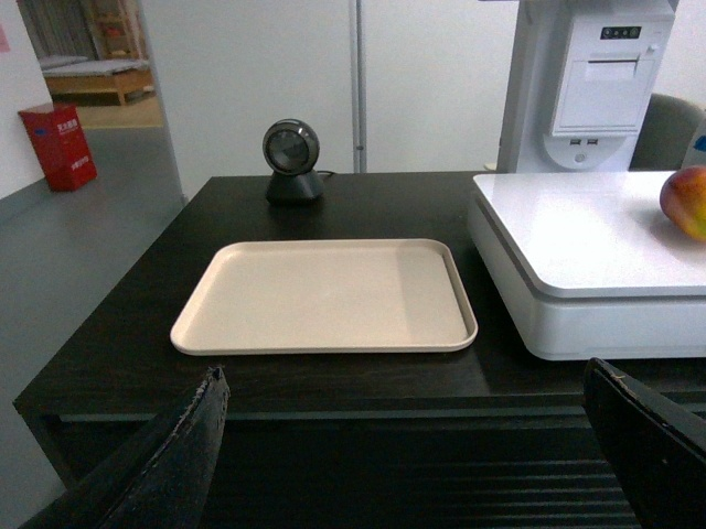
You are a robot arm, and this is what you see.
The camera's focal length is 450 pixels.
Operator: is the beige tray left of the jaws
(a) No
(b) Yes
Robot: (b) Yes
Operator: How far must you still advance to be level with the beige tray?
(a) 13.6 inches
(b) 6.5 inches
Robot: (a) 13.6 inches
